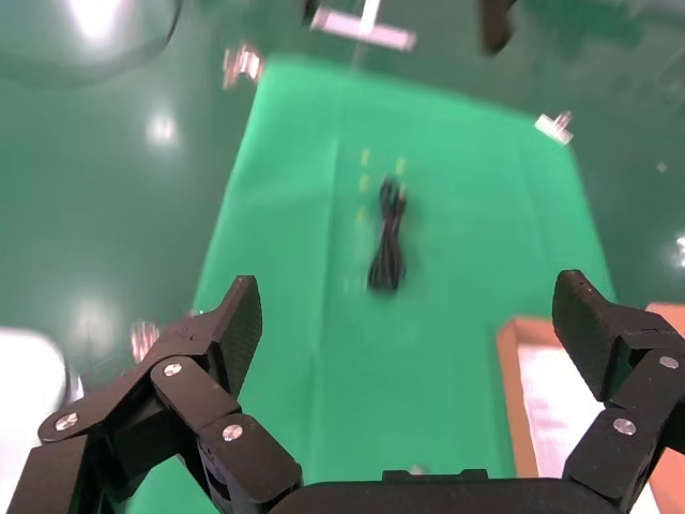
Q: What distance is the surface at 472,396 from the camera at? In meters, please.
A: 0.539
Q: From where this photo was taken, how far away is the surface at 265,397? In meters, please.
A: 0.491
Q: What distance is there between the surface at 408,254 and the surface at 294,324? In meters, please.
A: 0.188
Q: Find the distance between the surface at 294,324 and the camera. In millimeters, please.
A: 542
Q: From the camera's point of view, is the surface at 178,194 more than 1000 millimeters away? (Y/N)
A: N
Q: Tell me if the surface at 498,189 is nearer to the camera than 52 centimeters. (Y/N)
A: N
